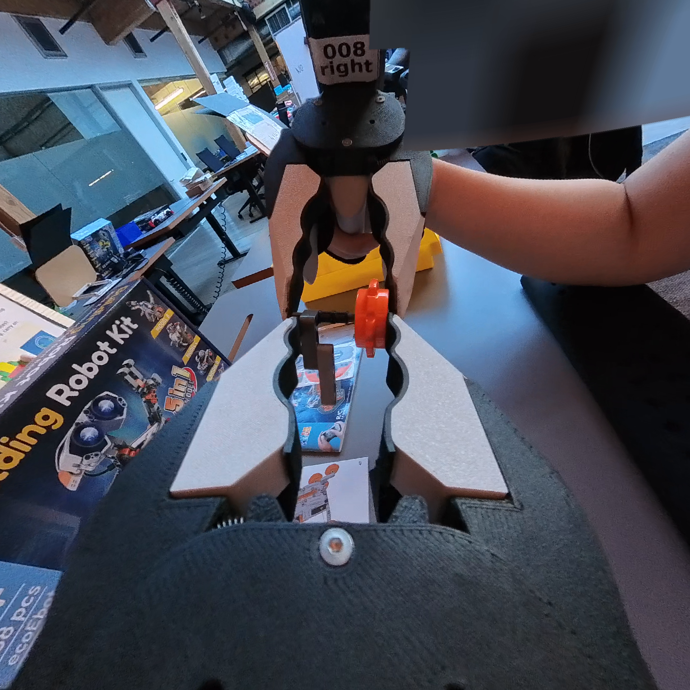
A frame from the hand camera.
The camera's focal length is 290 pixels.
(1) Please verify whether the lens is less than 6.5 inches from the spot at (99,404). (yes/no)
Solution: no
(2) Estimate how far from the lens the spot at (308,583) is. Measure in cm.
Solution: approx. 4.6 centimetres
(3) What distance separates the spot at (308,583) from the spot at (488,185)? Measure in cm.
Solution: approx. 33.1 centimetres
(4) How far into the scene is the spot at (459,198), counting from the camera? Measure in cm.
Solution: approx. 28.1 centimetres
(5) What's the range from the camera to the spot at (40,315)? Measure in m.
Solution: approx. 0.354 metres
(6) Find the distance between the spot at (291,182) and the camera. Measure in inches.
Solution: approx. 6.9 inches
